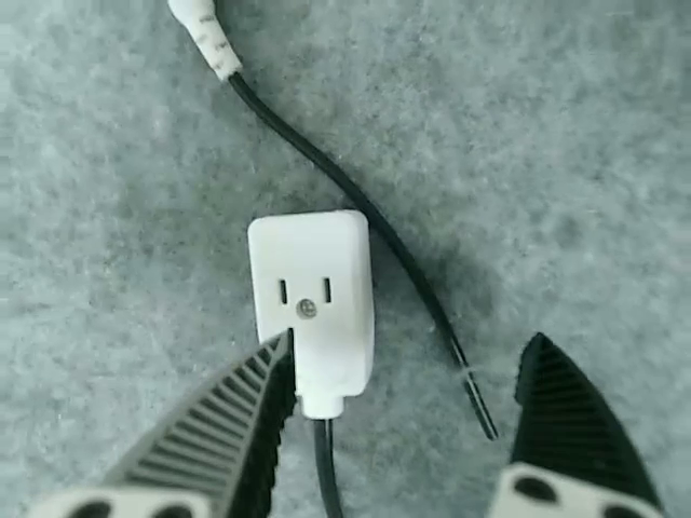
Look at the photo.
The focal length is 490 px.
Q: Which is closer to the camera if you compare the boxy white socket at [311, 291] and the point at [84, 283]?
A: the boxy white socket at [311, 291]
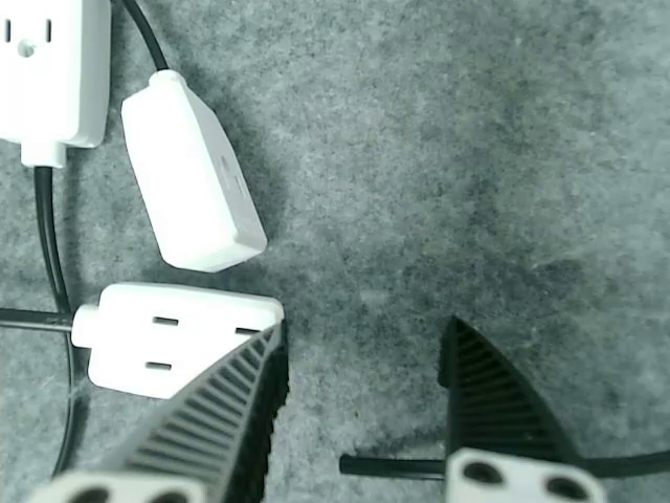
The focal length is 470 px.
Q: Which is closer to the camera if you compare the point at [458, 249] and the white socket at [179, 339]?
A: the white socket at [179, 339]
